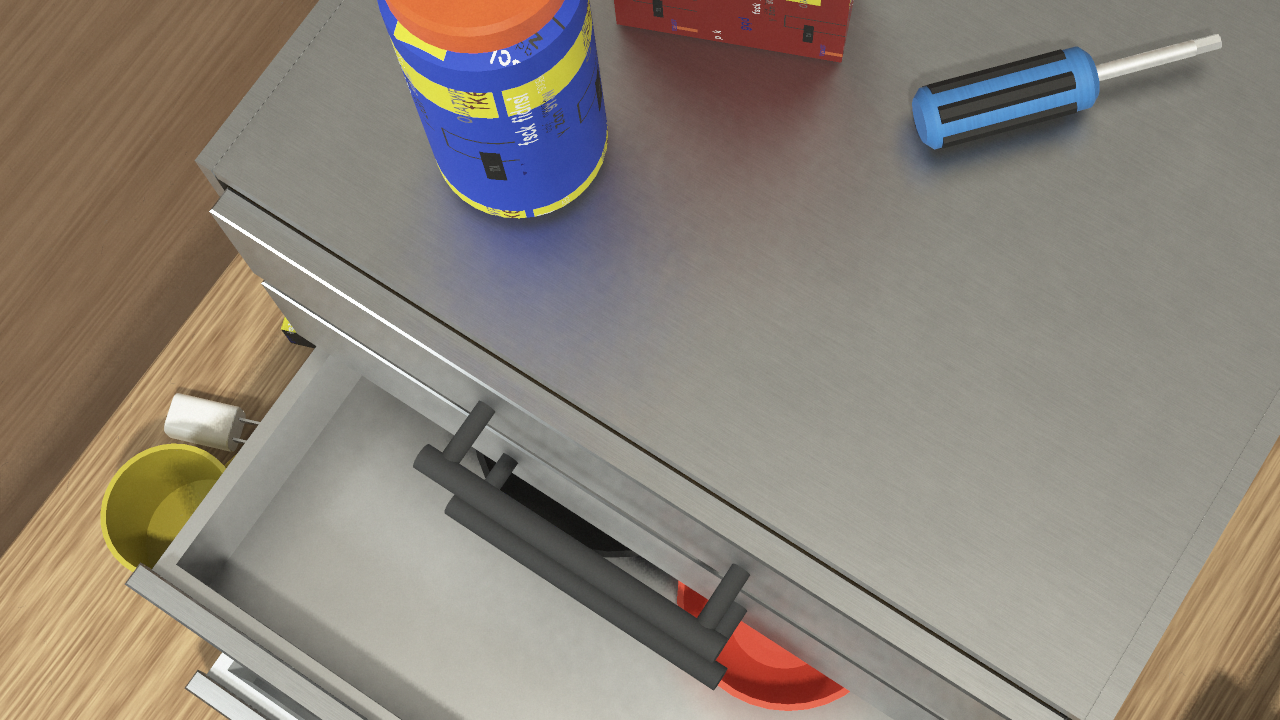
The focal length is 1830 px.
Going by depth from the camera, is the screwdriver at pixel 1028,91 the nearer one relative to the charger at pixel 206,422? (Y/N) -> Y
Distance between the charger at pixel 206,422 and the screwdriver at pixel 1028,91 please
Answer in a sentence. -> Taking depth into account, the charger at pixel 206,422 and the screwdriver at pixel 1028,91 are 0.595 meters apart.
closest to cam between the surface at 1062,12 and the surface at 439,109? Answer in a sentence. -> Out of the surface at 1062,12 and the surface at 439,109, closest to the camera is the surface at 439,109.
